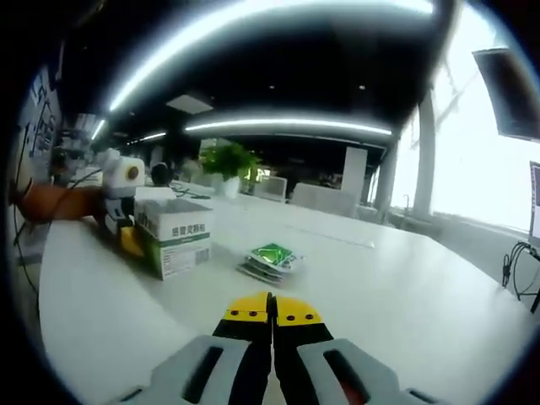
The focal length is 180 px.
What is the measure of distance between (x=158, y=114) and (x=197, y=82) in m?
1.881

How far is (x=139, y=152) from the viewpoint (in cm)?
389.6

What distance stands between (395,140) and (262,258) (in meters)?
4.490

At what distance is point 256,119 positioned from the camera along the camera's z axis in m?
3.806

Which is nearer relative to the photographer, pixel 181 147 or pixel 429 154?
pixel 429 154

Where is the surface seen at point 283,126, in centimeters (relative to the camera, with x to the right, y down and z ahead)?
(11.5, -195.3, 396.9)

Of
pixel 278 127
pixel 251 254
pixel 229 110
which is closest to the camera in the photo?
pixel 251 254

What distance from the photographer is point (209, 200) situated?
2.493 feet

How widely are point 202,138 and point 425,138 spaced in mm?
5125

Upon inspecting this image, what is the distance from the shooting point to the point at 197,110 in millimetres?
3379

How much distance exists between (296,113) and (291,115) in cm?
14.2

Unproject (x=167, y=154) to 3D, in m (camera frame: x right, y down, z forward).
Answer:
(-3.223, -1.527, 4.271)

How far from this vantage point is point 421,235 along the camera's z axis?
76.8cm

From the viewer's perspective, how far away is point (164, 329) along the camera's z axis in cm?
9.1

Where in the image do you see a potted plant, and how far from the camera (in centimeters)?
[226,162], 88.1 centimeters

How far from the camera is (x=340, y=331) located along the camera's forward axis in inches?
5.04

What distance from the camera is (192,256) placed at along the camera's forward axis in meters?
0.184

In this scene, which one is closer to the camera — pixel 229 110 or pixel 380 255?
pixel 380 255
